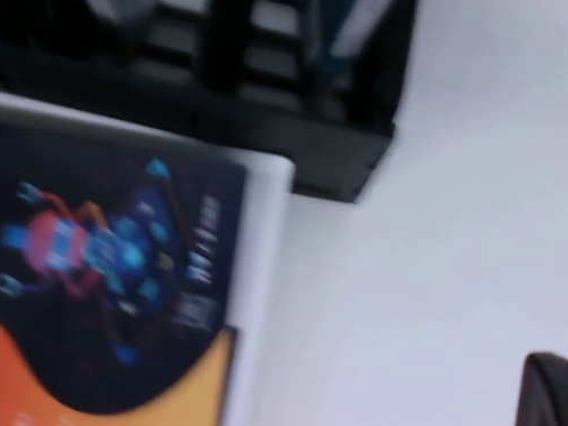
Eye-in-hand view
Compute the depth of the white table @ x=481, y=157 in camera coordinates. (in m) 0.387 m
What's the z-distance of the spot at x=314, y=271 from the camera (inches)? 14.2 in
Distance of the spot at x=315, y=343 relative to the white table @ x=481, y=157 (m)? 0.141 m
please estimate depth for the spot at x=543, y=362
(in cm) 10.9 cm
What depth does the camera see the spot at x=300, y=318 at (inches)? 13.9 in
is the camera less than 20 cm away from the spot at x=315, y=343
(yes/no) no
